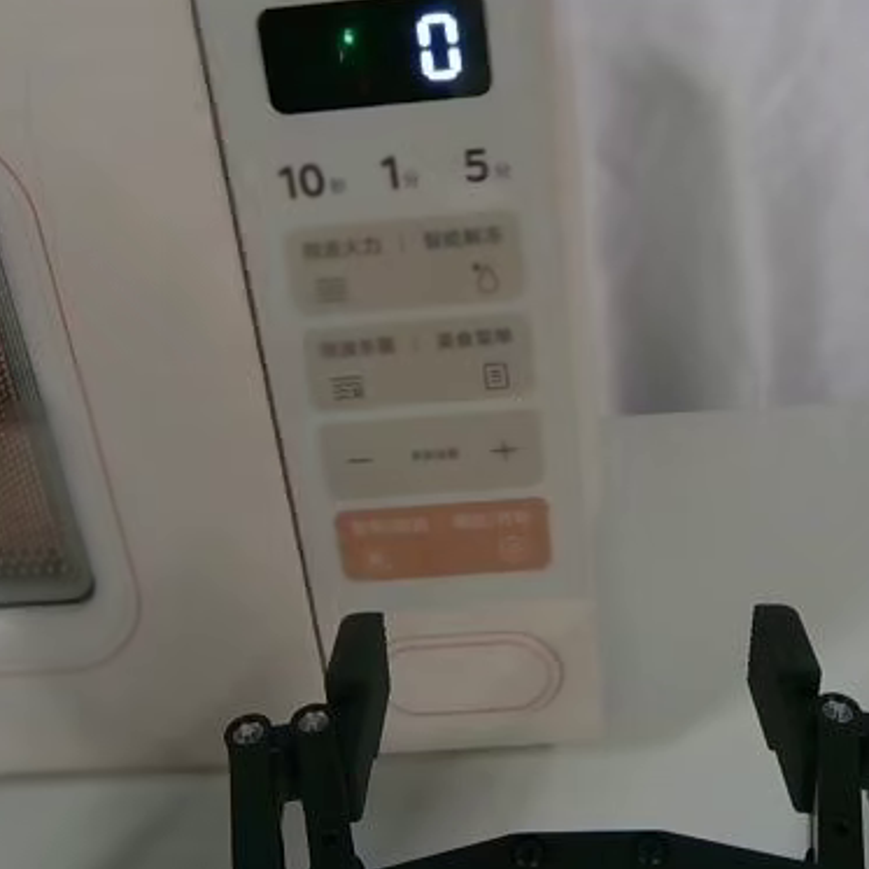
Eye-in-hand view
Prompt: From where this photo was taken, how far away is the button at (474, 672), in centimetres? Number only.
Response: 26.8

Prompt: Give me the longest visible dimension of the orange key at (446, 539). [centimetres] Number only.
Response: 5.8

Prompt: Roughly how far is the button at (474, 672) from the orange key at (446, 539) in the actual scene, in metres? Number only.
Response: 0.046

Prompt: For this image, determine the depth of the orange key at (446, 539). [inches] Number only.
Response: 9.9

